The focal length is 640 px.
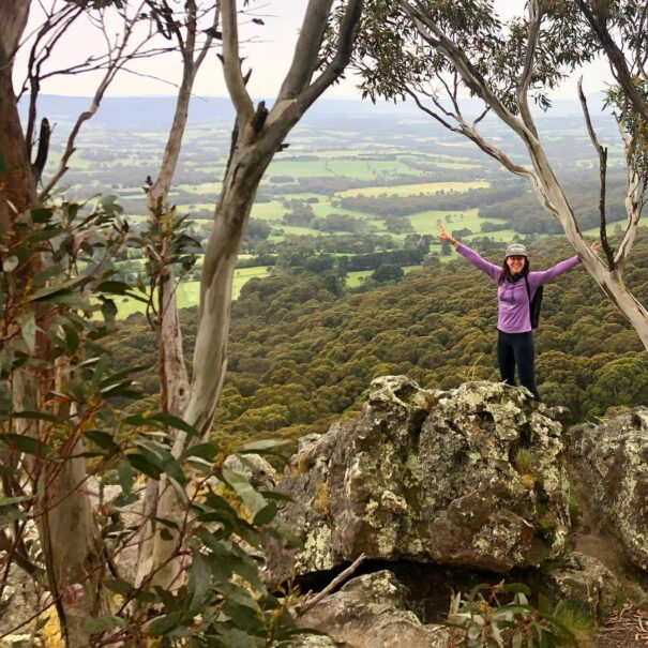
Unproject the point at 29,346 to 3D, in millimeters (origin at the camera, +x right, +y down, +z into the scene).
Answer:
(-497, 38, 1076)

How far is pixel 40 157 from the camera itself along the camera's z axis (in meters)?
1.82

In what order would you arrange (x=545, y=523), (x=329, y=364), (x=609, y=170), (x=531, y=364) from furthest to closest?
(x=609, y=170) > (x=329, y=364) > (x=531, y=364) > (x=545, y=523)

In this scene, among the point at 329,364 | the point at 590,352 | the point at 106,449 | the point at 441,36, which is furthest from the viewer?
the point at 329,364

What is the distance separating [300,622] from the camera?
3250mm

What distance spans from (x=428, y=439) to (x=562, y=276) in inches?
923

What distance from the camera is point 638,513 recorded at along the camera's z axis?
414 centimetres

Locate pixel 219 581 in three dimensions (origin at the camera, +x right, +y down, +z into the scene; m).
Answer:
(-0.20, 0.49, 1.22)

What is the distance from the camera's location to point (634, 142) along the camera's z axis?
646 cm

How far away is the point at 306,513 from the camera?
4504 millimetres

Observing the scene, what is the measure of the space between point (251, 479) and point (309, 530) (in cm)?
60

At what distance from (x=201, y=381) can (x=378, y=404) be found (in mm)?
2393

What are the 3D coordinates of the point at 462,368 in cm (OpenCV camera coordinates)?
(357, 116, 1648)

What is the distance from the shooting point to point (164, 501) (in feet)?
7.20

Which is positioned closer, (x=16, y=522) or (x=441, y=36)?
(x=16, y=522)

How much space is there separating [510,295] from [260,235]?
64.9 meters

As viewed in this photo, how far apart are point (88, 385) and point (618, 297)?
5.63m

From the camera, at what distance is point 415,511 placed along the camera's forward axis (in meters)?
4.14

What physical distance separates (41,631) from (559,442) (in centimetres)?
341

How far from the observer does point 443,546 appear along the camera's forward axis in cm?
393

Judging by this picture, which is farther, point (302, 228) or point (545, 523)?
point (302, 228)

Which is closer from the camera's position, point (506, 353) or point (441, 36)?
point (506, 353)

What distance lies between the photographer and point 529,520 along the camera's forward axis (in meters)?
3.96
